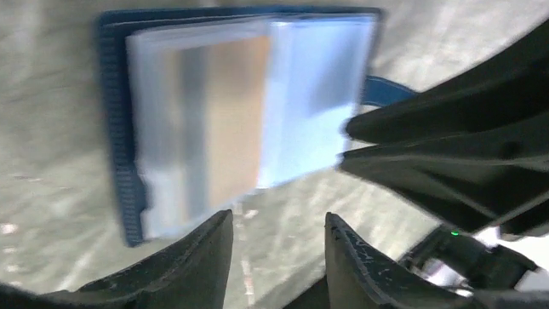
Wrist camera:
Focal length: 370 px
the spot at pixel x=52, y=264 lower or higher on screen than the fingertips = Lower.
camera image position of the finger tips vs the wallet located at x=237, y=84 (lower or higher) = Lower.
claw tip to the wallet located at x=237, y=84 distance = 6 centimetres.
